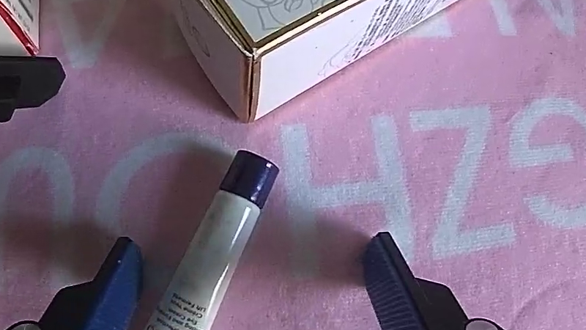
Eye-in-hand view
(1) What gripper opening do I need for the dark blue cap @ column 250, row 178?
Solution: 1.2 cm
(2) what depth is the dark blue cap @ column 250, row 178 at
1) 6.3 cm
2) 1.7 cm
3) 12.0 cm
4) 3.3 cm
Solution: 3
